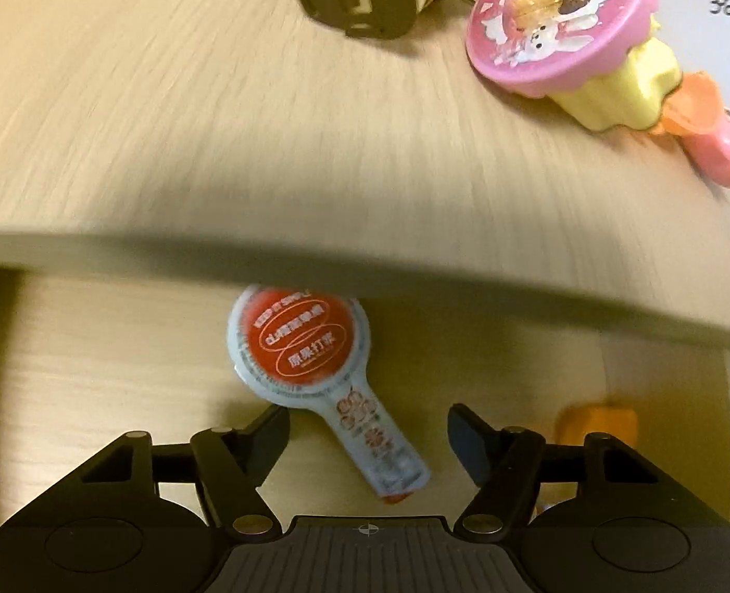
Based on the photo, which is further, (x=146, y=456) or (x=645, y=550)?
(x=146, y=456)

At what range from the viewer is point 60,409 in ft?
0.310

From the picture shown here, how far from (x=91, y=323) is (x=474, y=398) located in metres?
0.142

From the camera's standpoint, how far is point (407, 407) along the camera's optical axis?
0.428 feet

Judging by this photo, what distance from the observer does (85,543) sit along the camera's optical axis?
4.3cm

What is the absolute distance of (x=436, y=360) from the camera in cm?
14.0

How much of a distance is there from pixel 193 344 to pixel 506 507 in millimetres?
102

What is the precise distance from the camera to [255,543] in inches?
2.16

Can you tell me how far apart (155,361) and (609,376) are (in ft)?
0.665

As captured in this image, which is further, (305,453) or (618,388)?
(618,388)

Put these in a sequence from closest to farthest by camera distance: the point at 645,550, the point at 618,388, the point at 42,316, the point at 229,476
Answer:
the point at 645,550 < the point at 229,476 < the point at 42,316 < the point at 618,388

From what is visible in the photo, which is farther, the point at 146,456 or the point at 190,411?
the point at 190,411

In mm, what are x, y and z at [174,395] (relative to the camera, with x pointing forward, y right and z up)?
(109, -60, -30)

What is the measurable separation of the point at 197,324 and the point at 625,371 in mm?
192

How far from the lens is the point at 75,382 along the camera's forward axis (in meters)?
0.099

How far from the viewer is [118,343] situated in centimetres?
10.9

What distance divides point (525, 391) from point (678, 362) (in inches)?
3.06

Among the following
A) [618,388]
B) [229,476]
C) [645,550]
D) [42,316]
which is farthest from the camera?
[618,388]

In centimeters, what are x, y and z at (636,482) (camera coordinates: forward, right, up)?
(6.4, 6.1, -4.1)

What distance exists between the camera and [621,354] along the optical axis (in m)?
0.164

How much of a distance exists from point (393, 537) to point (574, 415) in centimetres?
12.7

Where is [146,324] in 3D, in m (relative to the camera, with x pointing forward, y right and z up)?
(0.114, -0.073, -0.008)

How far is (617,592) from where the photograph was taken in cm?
3.5
